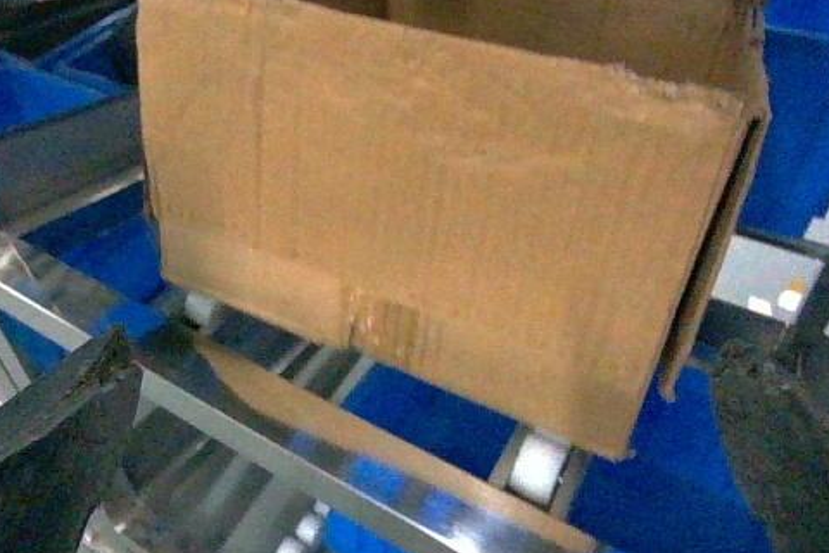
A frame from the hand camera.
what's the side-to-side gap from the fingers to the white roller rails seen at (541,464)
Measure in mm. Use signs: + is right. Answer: +83
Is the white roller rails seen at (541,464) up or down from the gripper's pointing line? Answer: down
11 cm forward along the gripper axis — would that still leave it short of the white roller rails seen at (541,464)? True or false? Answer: true
